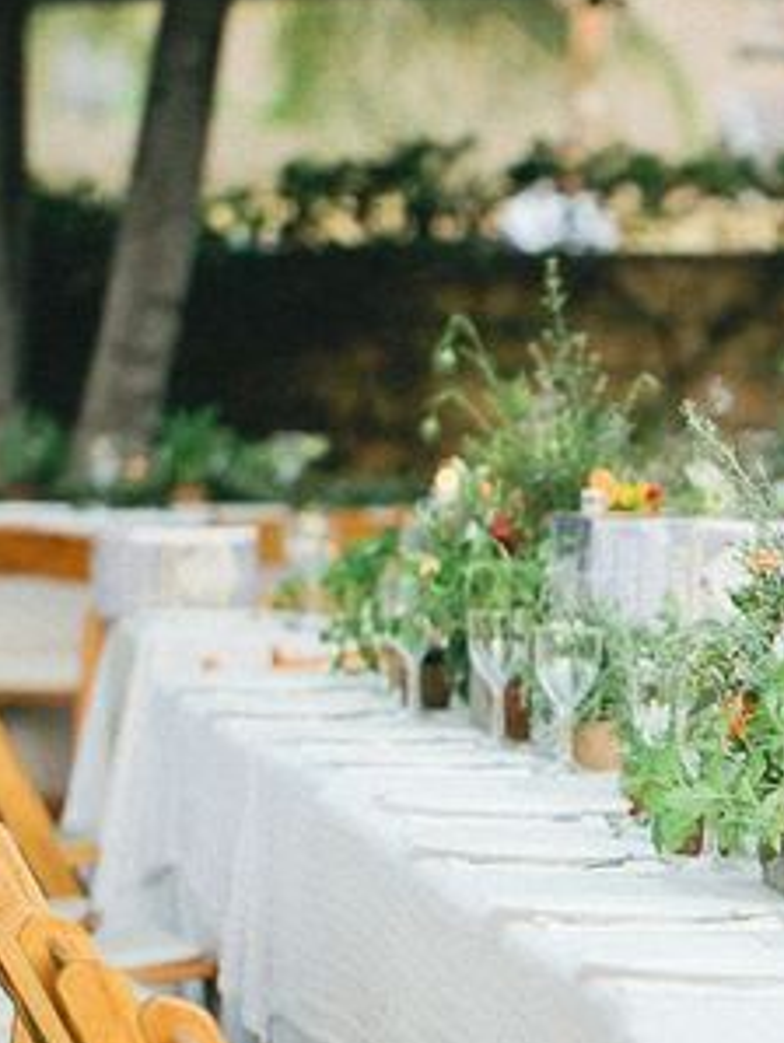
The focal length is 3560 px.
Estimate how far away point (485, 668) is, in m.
5.438
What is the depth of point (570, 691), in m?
4.996
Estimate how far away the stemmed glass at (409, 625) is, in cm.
578.5
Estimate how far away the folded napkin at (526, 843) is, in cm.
429.7
